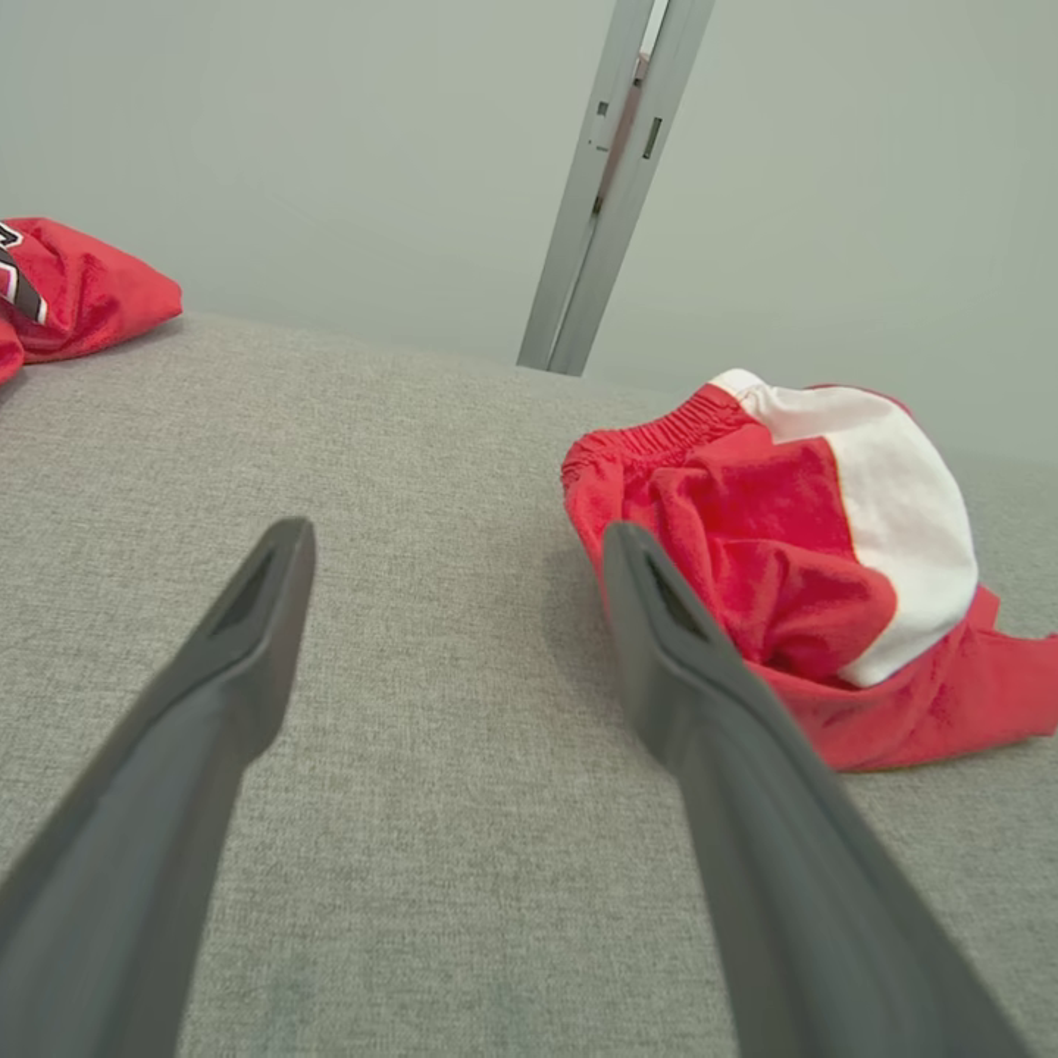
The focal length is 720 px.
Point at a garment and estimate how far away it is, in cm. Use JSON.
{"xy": [788, 588], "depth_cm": 19.1}
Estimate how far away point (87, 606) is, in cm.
22.2
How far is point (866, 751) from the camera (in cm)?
21.1
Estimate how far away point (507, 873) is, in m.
0.18
